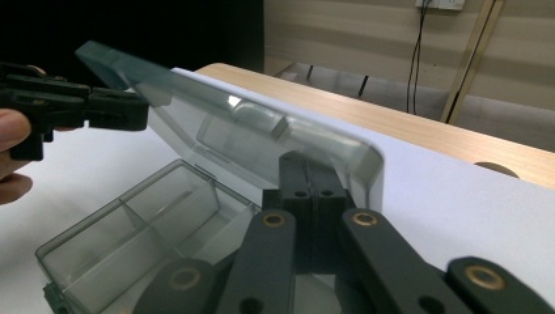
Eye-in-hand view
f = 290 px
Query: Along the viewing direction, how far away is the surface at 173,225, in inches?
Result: About 9.0 inches
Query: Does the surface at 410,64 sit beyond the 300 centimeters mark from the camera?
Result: No
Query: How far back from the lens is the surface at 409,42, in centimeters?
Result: About 127.8 centimeters
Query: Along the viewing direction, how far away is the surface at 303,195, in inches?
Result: About 3.3 inches
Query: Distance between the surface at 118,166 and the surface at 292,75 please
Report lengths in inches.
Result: About 71.4 inches
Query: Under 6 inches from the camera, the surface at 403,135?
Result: No
